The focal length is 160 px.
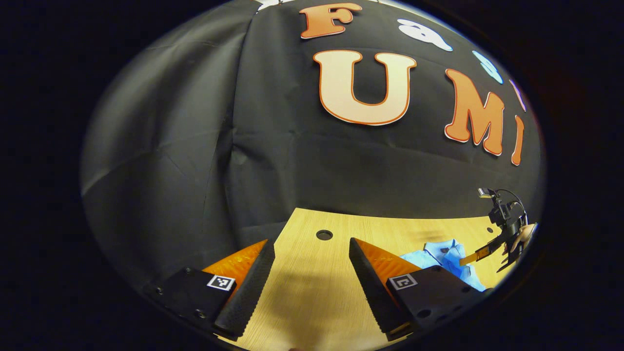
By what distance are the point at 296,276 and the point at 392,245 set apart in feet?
1.02

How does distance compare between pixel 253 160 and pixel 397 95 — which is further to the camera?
pixel 253 160

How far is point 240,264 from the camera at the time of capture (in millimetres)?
92

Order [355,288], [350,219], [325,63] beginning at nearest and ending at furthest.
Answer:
1. [355,288]
2. [325,63]
3. [350,219]

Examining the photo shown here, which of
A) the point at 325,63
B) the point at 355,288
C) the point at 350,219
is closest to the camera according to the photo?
the point at 355,288

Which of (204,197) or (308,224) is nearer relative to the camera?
(204,197)

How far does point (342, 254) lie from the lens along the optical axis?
0.40 meters

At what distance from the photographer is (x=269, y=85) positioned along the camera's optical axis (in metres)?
0.43

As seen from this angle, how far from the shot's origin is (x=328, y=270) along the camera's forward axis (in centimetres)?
34.6

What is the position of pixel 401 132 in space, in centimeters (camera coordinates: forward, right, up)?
(41.4, 28.4, 16.7)

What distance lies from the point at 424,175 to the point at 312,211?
461 mm

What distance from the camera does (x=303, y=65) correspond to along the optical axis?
0.42 meters

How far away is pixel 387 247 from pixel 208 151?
0.63 meters

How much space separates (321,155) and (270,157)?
0.578 feet

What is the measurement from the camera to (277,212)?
0.60 meters

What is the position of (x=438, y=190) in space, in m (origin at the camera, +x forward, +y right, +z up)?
(0.438, 0.473, -0.051)

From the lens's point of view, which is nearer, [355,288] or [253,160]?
[355,288]

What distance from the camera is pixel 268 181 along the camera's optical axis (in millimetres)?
551

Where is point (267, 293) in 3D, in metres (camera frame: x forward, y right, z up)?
(0.264, -0.105, -0.309)

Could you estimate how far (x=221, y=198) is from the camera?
43.9 cm

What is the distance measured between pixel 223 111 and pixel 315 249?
0.55 meters

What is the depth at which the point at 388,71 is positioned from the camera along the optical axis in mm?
334

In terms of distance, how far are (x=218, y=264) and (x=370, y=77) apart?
0.59m
